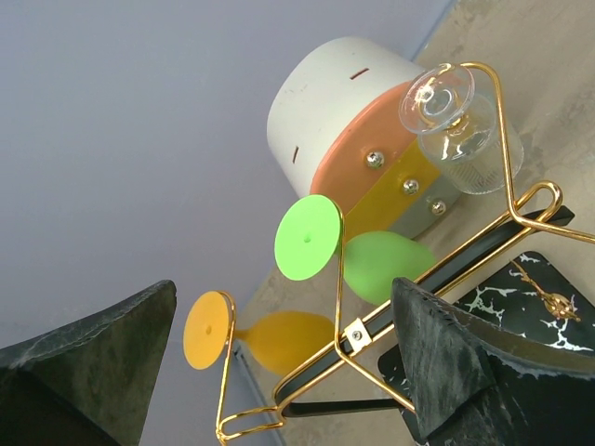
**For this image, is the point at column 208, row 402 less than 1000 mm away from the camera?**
yes

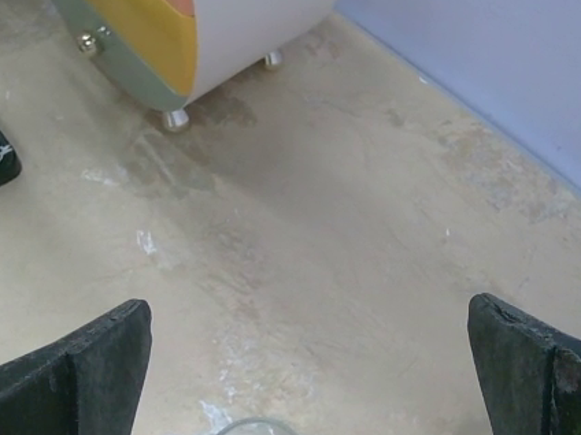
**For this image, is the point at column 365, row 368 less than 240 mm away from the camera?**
no

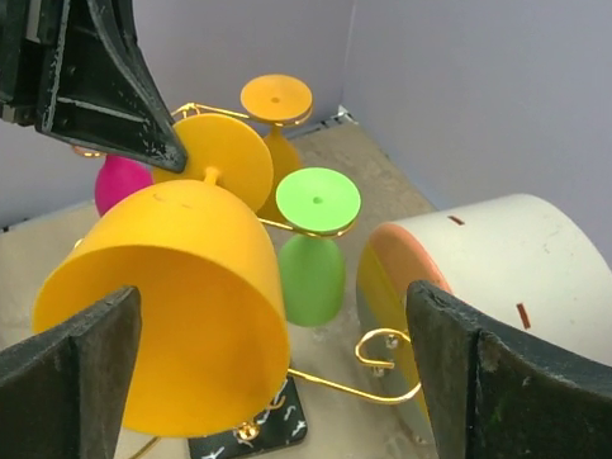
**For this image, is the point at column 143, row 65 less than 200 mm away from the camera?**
no

